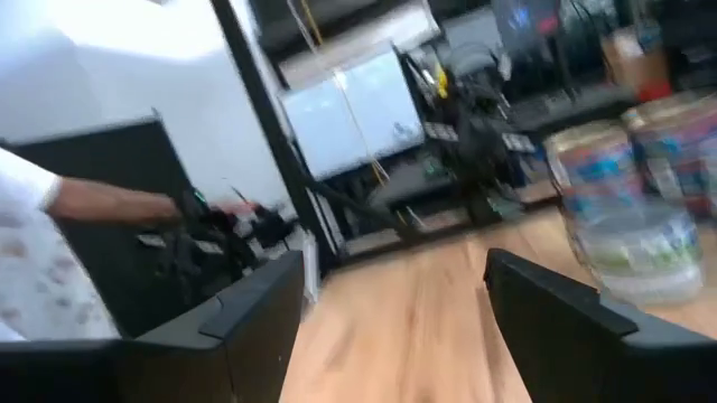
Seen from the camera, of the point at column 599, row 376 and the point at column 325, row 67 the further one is the point at column 325, row 67.
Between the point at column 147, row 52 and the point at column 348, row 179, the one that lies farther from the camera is the point at column 348, row 179.
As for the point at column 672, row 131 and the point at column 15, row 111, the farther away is the point at column 15, row 111.
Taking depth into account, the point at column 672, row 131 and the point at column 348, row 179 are 10.6 feet apart.
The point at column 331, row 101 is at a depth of 11.2 feet.
